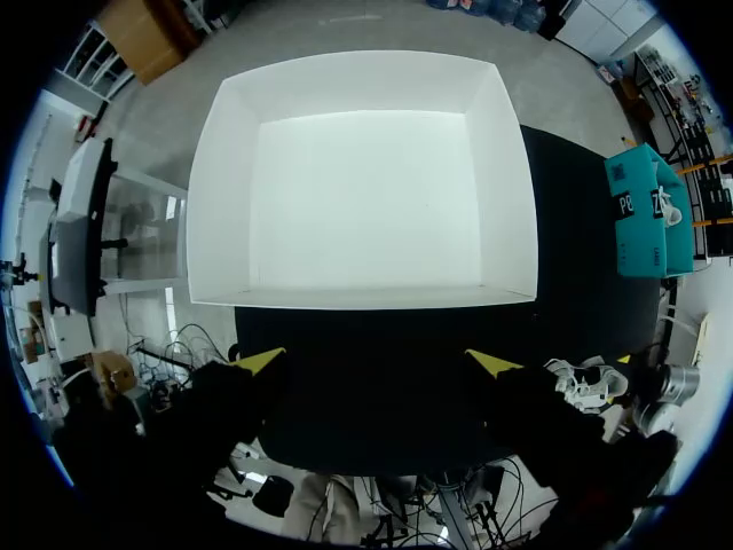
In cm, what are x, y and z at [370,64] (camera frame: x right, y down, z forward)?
(-0.1, -28.3, 24.3)

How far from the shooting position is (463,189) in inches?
13.58

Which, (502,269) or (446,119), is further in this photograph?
(446,119)

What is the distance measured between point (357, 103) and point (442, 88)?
14.0cm

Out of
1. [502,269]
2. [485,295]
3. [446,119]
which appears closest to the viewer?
[485,295]

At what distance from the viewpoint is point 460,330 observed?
1.152 ft

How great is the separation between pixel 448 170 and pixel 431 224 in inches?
3.73

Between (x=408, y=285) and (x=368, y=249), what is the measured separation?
0.260 feet

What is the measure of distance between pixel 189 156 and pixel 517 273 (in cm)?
183.6

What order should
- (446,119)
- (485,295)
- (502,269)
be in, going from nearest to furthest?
(485,295), (502,269), (446,119)

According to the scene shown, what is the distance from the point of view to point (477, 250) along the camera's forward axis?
13.67 inches

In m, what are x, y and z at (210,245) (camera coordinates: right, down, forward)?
(-0.201, -0.030, 0.252)

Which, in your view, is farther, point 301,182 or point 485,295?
point 301,182

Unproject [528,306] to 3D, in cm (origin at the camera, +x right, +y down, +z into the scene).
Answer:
(27.0, 6.3, 34.9)

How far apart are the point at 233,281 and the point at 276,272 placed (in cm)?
7.2

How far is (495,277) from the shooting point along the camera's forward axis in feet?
1.001

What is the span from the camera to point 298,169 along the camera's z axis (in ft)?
1.148

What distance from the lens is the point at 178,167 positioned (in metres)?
1.154

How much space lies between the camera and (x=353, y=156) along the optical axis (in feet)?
1.141

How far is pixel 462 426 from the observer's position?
35.5 centimetres

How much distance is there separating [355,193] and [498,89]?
0.850 ft

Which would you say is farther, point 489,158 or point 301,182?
point 301,182

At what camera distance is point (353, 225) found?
351 mm
